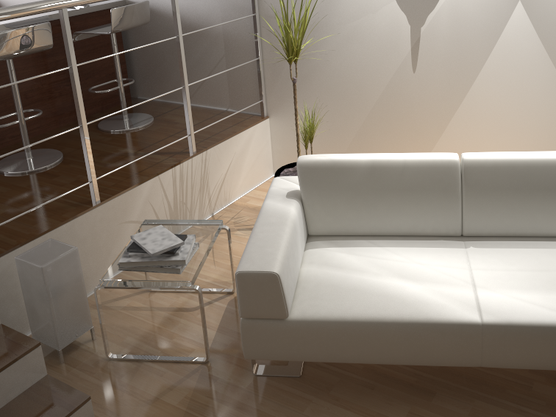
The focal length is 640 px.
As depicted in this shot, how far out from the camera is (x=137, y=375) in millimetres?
2850

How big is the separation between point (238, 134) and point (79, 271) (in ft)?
5.32

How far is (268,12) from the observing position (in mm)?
4119

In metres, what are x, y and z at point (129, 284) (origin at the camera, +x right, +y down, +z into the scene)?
(-0.61, 0.31, 2.76)

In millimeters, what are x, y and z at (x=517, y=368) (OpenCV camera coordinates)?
(866, 570, 2410)

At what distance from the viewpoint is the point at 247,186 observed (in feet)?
14.5

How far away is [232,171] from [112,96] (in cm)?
134

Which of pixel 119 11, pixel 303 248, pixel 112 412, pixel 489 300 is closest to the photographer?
pixel 489 300

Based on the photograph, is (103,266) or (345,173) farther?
(103,266)

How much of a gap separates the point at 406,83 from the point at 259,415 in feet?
6.92

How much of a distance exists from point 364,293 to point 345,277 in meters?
0.13

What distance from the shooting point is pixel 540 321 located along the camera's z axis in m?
2.34

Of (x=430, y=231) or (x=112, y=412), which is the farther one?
(x=430, y=231)

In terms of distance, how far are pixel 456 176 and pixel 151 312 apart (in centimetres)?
160

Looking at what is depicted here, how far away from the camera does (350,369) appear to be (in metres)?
2.77

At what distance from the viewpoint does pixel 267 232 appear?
266 centimetres

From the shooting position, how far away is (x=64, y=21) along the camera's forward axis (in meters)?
2.95

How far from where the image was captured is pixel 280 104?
437 cm

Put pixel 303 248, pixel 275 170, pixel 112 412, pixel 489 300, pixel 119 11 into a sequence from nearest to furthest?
pixel 489 300
pixel 112 412
pixel 303 248
pixel 119 11
pixel 275 170

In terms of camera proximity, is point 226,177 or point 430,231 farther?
point 226,177

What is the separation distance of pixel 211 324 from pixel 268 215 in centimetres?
66

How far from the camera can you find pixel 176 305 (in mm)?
3288

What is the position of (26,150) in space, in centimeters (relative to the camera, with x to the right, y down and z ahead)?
(-153, -35, 393)
